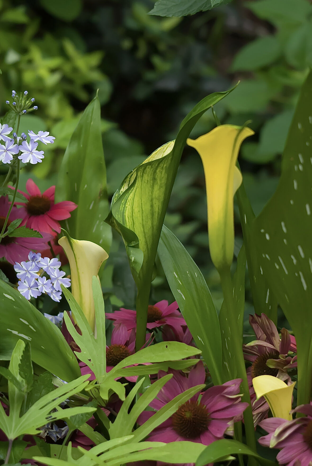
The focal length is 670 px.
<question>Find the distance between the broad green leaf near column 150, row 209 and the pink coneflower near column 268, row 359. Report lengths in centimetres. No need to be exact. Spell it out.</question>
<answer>Fifteen centimetres</answer>
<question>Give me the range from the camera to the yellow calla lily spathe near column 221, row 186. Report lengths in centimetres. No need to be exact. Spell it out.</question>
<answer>Forty-eight centimetres</answer>
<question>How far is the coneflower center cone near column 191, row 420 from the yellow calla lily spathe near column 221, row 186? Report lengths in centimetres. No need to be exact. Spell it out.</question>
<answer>Seventeen centimetres</answer>
